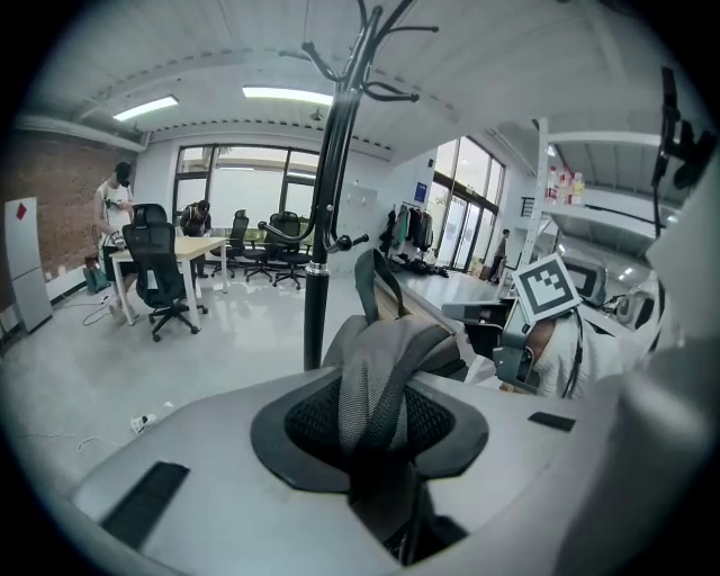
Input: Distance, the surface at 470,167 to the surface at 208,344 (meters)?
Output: 6.45
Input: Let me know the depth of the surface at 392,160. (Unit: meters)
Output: 3.12
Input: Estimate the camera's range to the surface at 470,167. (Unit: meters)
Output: 3.75
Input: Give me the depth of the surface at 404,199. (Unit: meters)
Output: 3.48
